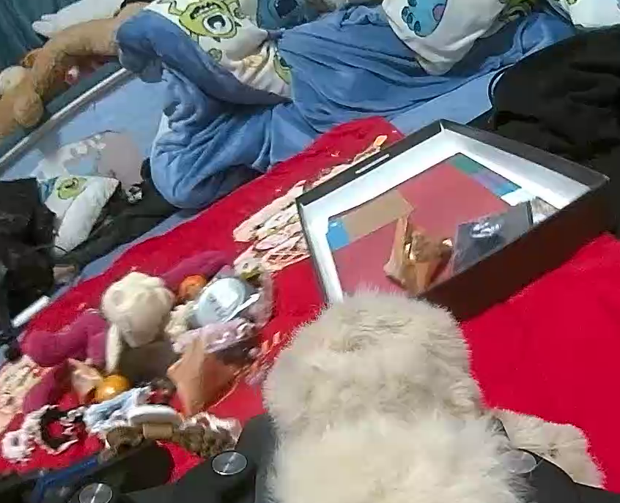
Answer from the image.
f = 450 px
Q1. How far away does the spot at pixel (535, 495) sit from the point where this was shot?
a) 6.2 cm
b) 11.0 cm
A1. a

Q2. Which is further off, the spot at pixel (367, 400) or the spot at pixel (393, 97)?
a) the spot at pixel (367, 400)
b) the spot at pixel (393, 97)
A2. b

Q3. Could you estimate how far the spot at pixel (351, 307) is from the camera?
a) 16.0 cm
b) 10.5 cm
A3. b

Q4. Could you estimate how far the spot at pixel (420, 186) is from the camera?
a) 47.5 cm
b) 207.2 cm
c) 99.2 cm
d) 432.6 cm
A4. a

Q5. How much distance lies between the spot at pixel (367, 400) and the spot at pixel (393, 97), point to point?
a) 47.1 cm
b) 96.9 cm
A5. b

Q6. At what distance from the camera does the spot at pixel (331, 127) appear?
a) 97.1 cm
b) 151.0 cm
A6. a

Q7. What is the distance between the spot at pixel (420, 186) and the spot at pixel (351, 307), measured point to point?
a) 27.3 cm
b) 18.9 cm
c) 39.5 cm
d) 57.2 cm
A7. c

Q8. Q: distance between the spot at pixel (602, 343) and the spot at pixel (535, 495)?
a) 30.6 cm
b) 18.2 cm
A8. b

